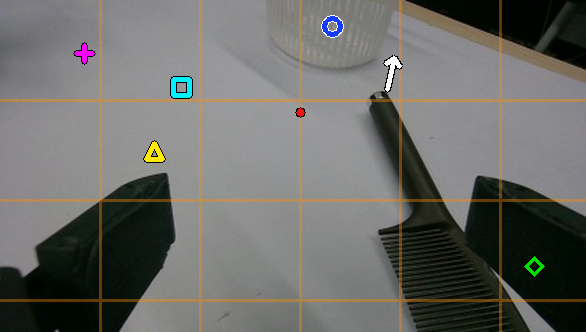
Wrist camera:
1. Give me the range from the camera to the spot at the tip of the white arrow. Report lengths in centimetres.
31.4 cm
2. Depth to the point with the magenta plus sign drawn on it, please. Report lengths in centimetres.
29.9 cm
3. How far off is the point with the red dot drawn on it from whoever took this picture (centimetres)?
24.9 cm
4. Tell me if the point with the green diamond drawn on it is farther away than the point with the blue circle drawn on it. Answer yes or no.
no
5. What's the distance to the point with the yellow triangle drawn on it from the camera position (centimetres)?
21.4 cm
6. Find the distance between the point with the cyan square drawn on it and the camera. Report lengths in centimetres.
26.7 cm
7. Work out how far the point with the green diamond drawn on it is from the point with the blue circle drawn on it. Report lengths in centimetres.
23.7 cm
